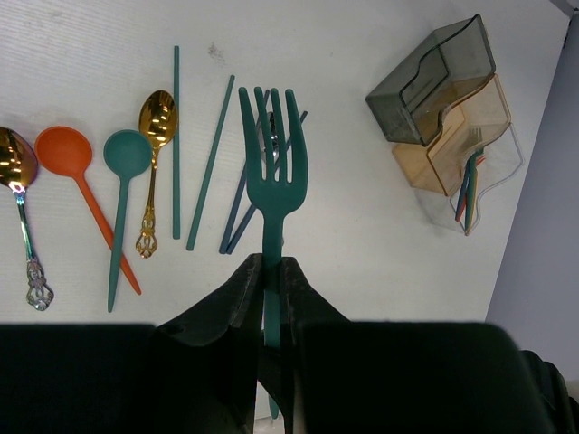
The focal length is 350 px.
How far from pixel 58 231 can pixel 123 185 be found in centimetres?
6.9

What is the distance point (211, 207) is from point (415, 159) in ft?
0.876

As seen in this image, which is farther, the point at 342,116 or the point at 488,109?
the point at 488,109

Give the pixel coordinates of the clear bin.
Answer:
[497,173]

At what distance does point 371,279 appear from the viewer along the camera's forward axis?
1.710ft

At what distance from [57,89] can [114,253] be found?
0.491ft

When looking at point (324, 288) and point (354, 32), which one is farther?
point (324, 288)

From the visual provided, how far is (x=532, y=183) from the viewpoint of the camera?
0.680m

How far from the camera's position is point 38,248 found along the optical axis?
0.311 meters

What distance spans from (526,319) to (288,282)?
29.62 inches

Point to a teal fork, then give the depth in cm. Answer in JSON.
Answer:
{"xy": [272, 173], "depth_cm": 12.7}

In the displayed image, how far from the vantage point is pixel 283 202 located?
12.9 centimetres

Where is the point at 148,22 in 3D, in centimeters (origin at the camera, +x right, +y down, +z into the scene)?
(-12.3, -18.0, 31.3)

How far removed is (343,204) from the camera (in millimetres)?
465

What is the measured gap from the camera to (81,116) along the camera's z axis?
30.5 centimetres

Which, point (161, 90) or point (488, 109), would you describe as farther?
point (488, 109)

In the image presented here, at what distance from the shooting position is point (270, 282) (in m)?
0.137

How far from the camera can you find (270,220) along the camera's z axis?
0.131m

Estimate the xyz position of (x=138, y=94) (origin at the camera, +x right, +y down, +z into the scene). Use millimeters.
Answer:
(-135, -118, 322)
